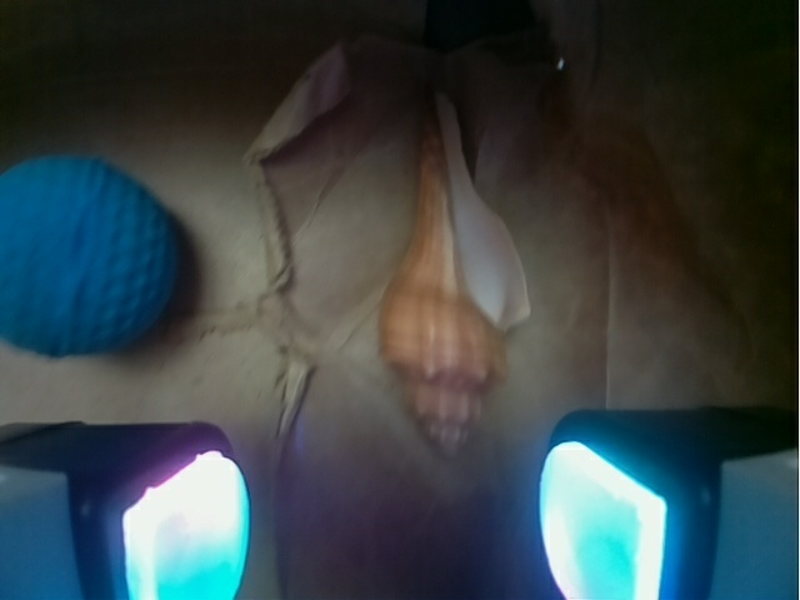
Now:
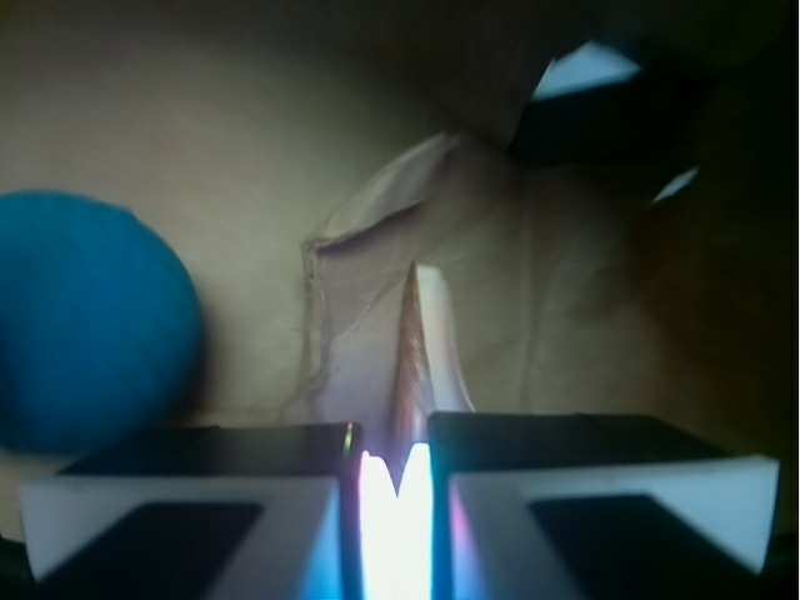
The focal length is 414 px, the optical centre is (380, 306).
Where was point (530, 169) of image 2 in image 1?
[446, 50]
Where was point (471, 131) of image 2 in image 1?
[385, 28]
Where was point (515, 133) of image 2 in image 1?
[426, 19]
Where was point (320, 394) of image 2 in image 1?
[289, 283]
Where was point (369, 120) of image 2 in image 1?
[289, 40]
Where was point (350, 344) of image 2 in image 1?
[306, 239]
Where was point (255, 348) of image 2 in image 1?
[232, 257]
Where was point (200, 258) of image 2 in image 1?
[172, 192]
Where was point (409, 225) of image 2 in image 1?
[336, 127]
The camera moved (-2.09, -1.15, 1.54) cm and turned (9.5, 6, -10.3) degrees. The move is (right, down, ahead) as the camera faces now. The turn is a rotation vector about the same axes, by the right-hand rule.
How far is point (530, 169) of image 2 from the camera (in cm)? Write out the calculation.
In image 1: (446, 50)
Lens distortion: too large to triangulate
Estimated depth ≈ 9.9 cm
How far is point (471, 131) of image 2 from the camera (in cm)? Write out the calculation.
In image 1: (385, 28)
Lens distortion: too large to triangulate
Estimated depth ≈ 9.8 cm
